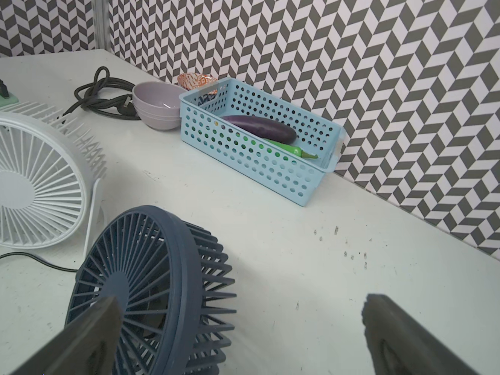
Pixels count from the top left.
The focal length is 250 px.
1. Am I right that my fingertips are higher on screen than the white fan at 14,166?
Nope.
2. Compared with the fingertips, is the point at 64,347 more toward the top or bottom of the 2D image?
Bottom.
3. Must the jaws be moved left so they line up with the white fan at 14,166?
Yep.
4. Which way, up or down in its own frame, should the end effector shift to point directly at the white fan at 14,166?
Down.
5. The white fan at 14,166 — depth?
~22.8 centimeters.
